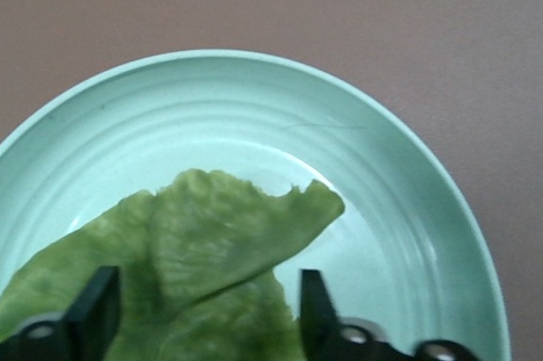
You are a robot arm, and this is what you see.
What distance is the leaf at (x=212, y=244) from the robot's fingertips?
2.0 cm
